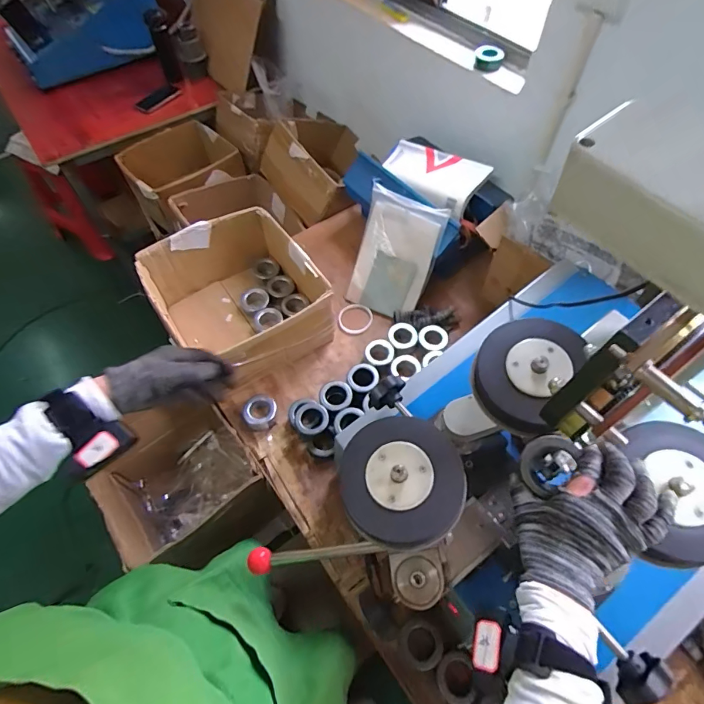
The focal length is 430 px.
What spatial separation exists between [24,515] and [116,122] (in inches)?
56.71

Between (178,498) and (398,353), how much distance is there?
680 millimetres

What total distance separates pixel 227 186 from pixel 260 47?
576 millimetres

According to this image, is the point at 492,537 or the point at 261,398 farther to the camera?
the point at 261,398

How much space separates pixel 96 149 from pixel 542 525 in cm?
156.5

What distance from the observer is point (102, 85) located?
1.464 metres

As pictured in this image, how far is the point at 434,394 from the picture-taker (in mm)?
743

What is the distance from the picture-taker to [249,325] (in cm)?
102.4

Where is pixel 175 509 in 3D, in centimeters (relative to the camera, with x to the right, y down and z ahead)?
(-43.5, 38.8, 105.5)

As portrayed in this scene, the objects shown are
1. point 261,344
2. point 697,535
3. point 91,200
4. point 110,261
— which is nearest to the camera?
point 697,535

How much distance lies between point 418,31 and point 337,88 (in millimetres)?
485

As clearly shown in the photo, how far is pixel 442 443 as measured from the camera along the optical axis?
47.5cm

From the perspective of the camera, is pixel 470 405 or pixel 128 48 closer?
pixel 470 405

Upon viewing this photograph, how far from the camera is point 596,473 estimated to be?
401 millimetres

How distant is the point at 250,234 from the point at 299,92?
800mm

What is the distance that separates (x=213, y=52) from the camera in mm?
1537

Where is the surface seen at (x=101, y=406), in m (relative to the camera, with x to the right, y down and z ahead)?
(-0.274, 0.059, 0.467)

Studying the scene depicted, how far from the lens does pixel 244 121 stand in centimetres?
132.7

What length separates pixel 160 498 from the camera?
3.609 feet

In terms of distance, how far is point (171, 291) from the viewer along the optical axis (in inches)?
40.38

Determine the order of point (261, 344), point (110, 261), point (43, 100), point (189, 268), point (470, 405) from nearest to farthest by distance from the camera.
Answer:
1. point (470, 405)
2. point (261, 344)
3. point (189, 268)
4. point (43, 100)
5. point (110, 261)

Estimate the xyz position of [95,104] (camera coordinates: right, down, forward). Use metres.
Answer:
(-0.869, -0.839, 1.448)

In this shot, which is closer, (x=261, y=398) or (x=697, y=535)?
(x=697, y=535)
